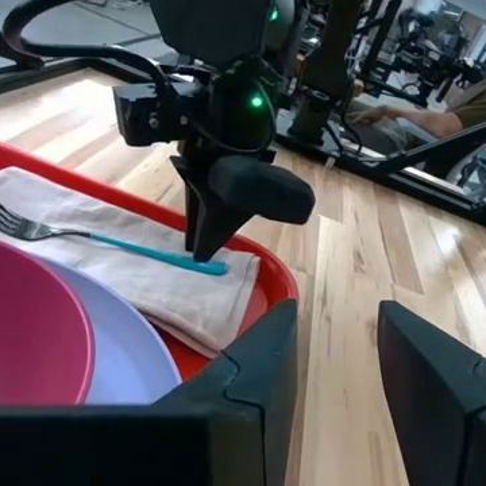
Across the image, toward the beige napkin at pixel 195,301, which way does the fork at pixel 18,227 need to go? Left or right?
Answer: right
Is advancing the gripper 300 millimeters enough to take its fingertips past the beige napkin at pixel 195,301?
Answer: Yes.
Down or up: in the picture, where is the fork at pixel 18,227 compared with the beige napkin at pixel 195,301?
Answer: up
